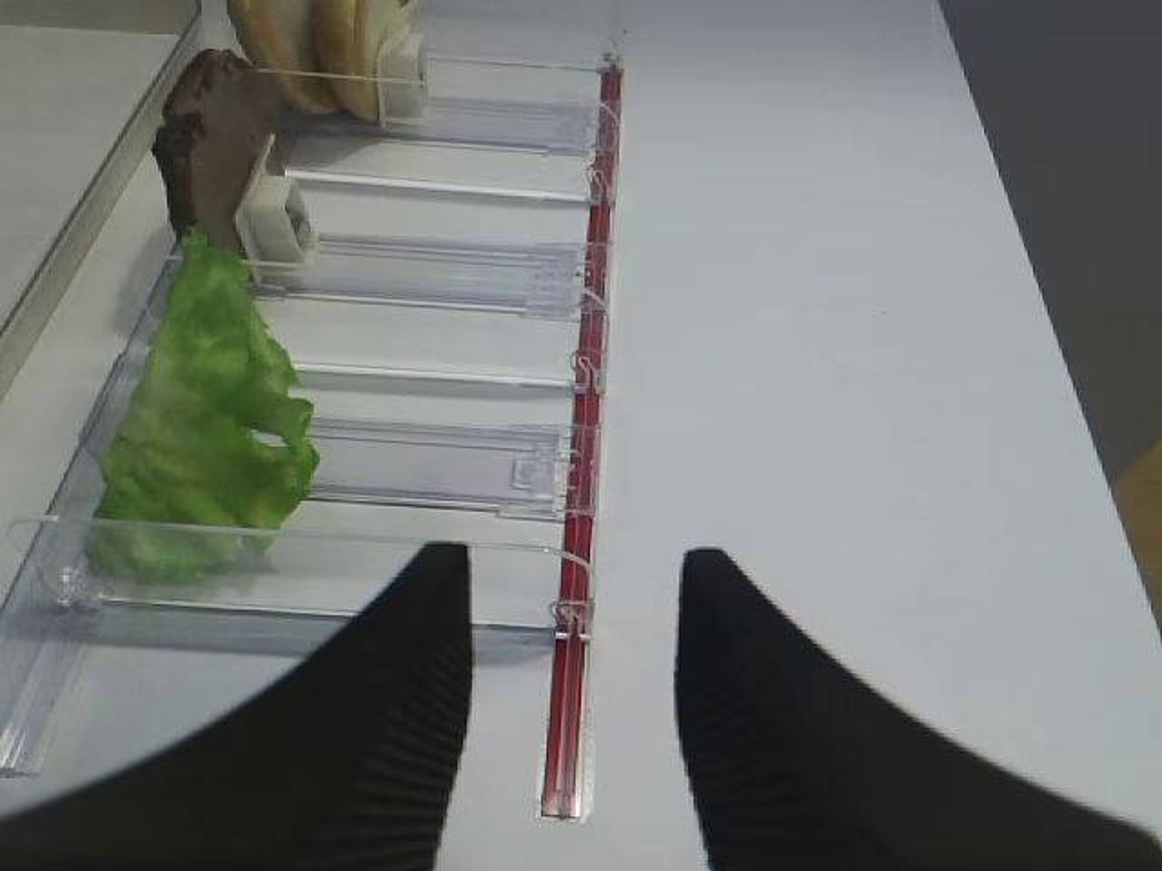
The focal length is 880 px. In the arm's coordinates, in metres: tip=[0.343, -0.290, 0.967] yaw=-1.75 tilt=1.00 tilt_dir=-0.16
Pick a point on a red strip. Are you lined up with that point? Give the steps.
Red strip: at (580, 545)
Where the gripper would land if it went straight down: (587, 832)
Gap right in the image ≈ -0.003 m
Gap up in the image ≈ 0.094 m
Image right, in the arm's axes = (cos(yaw), sin(yaw)) = (cos(-1.75), sin(-1.75)) = (-0.178, -0.984)
Image up, in the arm's axes = (-sin(yaw), cos(yaw)) = (0.984, -0.178)
Move = gap right · image right + gap up · image up = -0.003 · (-0.178, -0.984) + 0.094 · (0.984, -0.178) = (0.093, -0.014) m
New position = tip + move = (0.343, -0.290) + (0.093, -0.014) = (0.436, -0.304) m
Distance to move = √(0.093² + (-0.014)²) = 0.094 m
Lined up (within 0.02 m)? 0.094 ≥ 0.02, so no
